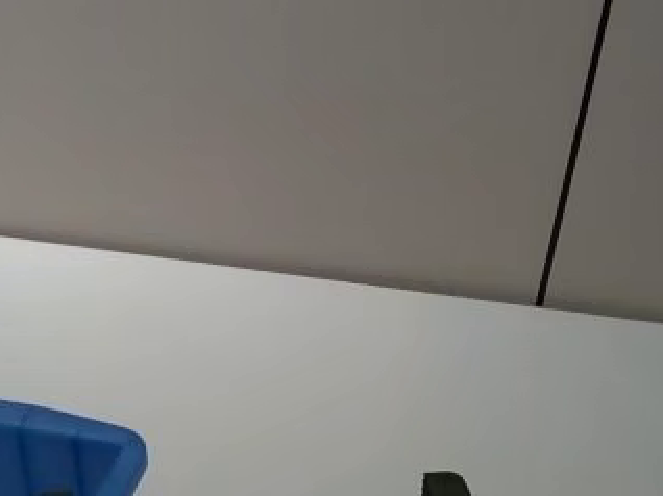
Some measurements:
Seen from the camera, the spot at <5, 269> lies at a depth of 53.4 cm.
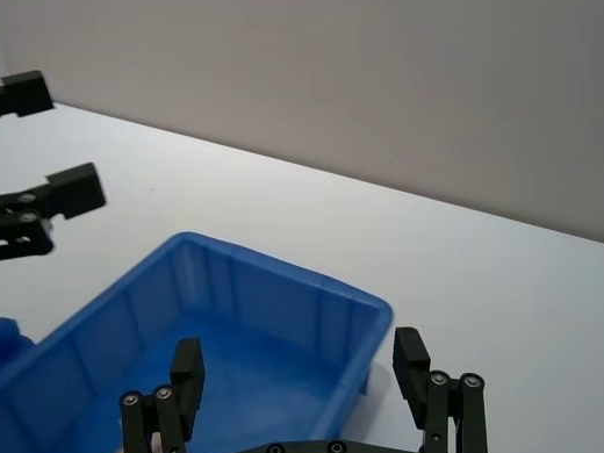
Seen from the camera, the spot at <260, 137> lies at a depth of 60.8 cm.
